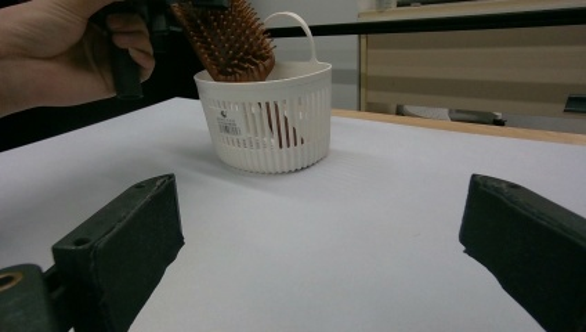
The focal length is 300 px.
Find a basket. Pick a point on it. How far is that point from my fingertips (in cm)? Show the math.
Where the fingertips would meet: at (316, 183), depth ≈ 11.2 cm
Basket: at (267, 116), depth ≈ 29.4 cm
Forward = object depth - fingertip depth = 29.4 - 11.2 = 18.2 cm
Right of the fingertips ≈ -3.3 cm
Down from the fingertips ≈ -5.4 cm
Distance = √(forward² + right² + down²) = √(18.2² + (-3.3)² + (-5.4)²) = 19.3 cm
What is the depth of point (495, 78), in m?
1.196
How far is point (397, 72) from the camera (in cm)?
140.0
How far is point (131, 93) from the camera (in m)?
0.300
